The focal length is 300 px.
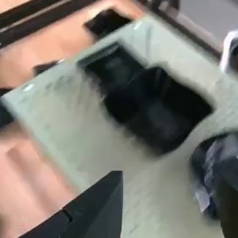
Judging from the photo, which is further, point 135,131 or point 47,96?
point 47,96

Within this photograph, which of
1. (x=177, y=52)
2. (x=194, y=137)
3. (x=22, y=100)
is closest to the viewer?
(x=194, y=137)

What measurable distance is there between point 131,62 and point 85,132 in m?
0.102

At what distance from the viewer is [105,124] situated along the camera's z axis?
1.072ft

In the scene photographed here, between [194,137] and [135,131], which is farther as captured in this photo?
[194,137]

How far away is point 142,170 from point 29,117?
5.47 inches

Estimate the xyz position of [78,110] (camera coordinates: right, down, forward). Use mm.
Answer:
(-44, -9, 339)

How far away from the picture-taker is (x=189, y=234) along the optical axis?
0.255 metres

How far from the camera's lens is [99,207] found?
7.5 cm

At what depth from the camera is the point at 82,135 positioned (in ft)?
1.049

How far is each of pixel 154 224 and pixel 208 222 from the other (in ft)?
0.161

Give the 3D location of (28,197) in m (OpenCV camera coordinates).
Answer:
(-0.132, 0.115, 0.444)

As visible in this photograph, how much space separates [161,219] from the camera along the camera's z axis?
0.264 metres

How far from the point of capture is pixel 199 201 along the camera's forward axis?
0.270m

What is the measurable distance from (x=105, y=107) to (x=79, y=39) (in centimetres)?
36.1

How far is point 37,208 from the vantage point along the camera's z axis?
1.423ft

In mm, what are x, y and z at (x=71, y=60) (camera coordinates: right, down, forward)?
(-59, -74, 385)

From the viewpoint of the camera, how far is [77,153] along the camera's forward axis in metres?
0.308

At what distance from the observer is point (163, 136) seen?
28.9cm

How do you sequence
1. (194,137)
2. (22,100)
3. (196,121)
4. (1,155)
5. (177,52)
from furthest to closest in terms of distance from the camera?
(1,155), (177,52), (22,100), (194,137), (196,121)

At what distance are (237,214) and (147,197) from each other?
20.0 centimetres

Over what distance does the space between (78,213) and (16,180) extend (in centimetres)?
41.9

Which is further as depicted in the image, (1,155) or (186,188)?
(1,155)
